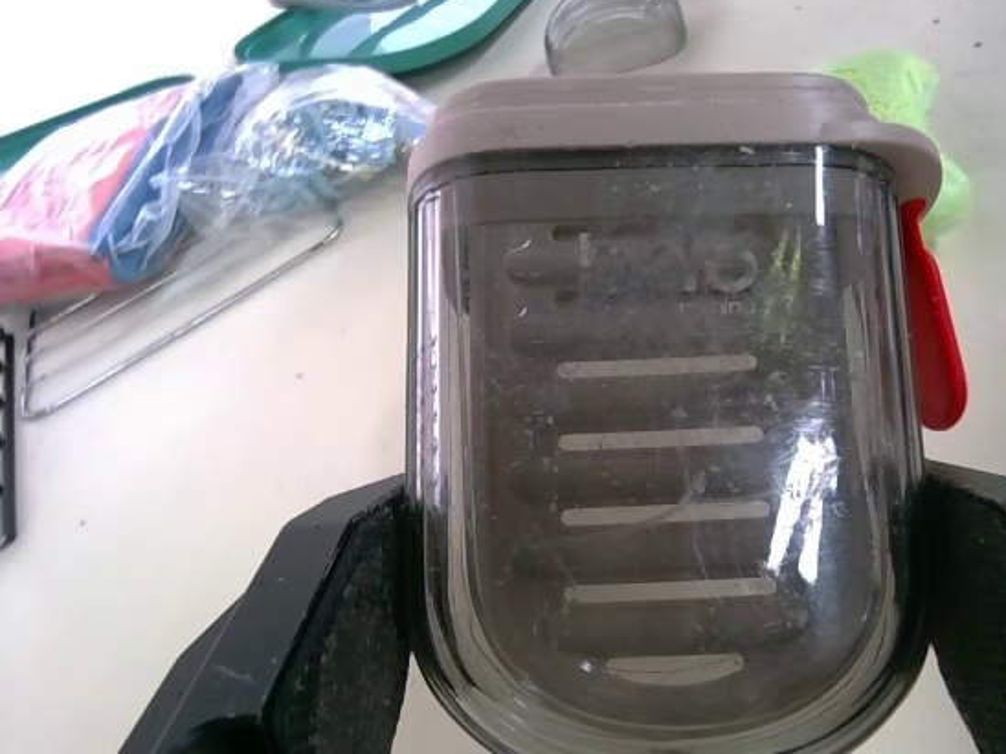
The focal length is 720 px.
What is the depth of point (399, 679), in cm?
8.9
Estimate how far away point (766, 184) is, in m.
0.091
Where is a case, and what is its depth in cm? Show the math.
Pixel: (617, 22)
Endpoints: (546, 25), (683, 25)
Span in the image = 683 − 546 = 137 px
Physical span ≈ 6.7 cm
Depth = focal length × physical span / span in the image = 720 × 6.7 / 137 = 35.2 cm
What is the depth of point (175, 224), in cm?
35.3
